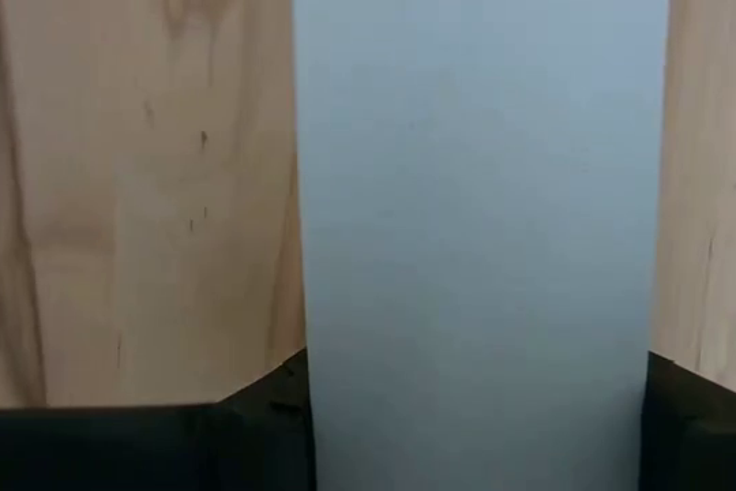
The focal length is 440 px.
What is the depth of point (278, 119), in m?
0.103
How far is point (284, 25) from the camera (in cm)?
10.1
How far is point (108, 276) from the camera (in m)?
0.099
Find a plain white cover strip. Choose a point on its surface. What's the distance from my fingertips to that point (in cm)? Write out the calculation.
Where the fingertips would meet: at (460, 323), depth ≈ 10.9 cm
Plain white cover strip: at (479, 104), depth ≈ 5.7 cm
Ahead = object depth − fingertip depth = 5.7 − 10.9 = -5.2 cm
Right of the fingertips ≈ -0.3 cm
Down from the fingertips ≈ -3.7 cm
Distance = √(ahead² + right² + down²) = √((-5.2)² + (-0.3)² + (-3.7)²) = 6.4 cm
